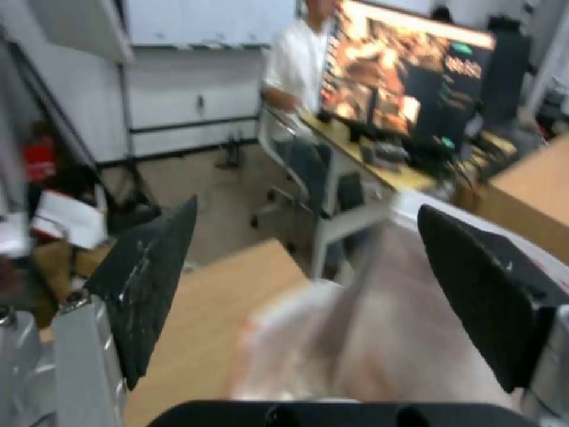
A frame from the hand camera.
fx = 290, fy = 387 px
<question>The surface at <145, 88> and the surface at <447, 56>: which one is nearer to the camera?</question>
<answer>surface at <447, 56></answer>
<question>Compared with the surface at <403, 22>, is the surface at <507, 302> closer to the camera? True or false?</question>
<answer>true</answer>
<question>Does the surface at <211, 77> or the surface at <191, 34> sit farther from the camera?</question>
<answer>surface at <211, 77></answer>
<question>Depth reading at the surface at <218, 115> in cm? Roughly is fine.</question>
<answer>293</answer>
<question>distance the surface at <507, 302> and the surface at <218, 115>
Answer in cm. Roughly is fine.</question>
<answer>304</answer>
